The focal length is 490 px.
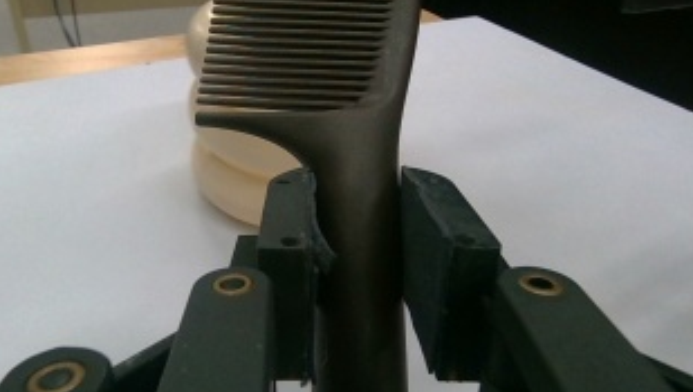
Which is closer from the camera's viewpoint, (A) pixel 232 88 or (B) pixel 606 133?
(A) pixel 232 88

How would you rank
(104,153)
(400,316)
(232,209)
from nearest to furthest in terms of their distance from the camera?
(400,316), (232,209), (104,153)

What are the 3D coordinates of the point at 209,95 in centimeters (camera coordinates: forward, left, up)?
(9.7, 2.8, 2.0)

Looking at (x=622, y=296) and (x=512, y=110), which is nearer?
(x=622, y=296)

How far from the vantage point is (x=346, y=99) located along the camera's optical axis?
3.77 inches

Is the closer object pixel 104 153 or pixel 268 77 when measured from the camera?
pixel 268 77

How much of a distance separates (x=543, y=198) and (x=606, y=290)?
0.073 metres

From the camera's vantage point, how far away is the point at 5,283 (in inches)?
7.81

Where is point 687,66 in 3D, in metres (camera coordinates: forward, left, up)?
(0.569, -0.375, 0.144)

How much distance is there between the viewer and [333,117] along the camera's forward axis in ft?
0.307

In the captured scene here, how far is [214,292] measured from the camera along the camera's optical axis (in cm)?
6.3

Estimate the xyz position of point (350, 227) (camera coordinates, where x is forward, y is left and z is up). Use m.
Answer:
(0.089, -0.001, -0.006)

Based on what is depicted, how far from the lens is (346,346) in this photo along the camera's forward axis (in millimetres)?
86

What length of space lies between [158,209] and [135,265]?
0.133ft

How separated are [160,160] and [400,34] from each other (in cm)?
21.9

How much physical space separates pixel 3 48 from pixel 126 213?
2.123 m

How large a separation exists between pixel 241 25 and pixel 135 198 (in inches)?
7.20

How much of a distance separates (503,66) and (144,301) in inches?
15.62

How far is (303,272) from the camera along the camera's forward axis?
0.070m

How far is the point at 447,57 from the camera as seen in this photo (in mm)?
475

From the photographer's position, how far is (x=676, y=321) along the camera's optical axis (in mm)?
243

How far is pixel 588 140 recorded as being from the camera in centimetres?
37.7

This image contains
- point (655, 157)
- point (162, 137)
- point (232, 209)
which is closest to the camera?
point (232, 209)
